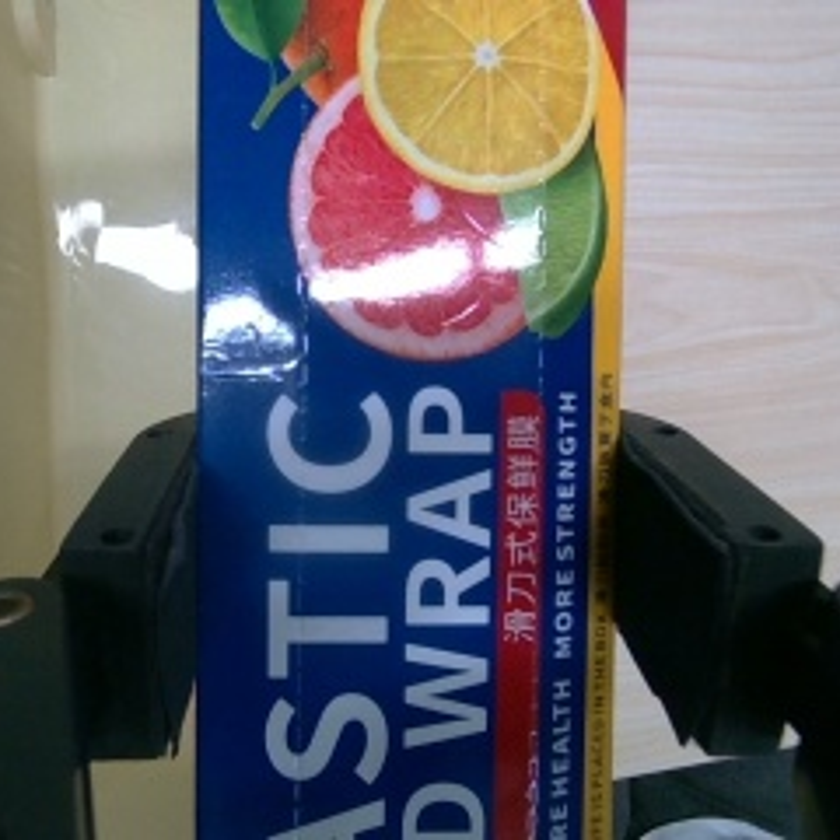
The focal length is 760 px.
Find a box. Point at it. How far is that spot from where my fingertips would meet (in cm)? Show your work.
Where the fingertips would meet: pixel (394, 470), depth ≈ 11.4 cm
Box: pixel (414, 120), depth ≈ 8.9 cm
Ahead = object depth - fingertip depth = 8.9 - 11.4 = -2.5 cm
Right of the fingertips ≈ 0.0 cm
Down from the fingertips ≈ -4.3 cm
Total distance = √(ahead² + right² + down²) = √((-2.5)² + 0.0² + (-4.3)²) = 5.0 cm
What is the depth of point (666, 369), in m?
0.388
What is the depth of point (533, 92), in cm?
9.0
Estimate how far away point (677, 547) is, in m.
0.080
